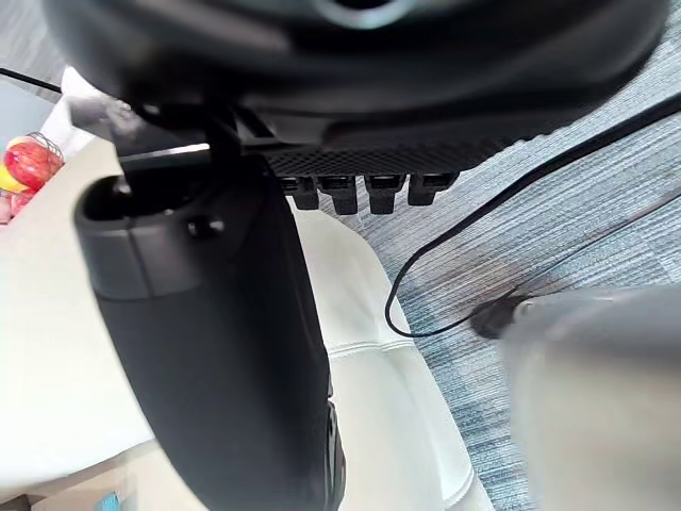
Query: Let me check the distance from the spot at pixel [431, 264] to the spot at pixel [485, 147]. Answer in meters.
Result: 0.550
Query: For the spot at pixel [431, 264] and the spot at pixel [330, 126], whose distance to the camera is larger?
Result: spot at pixel [431, 264]
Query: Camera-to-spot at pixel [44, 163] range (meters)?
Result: 0.629
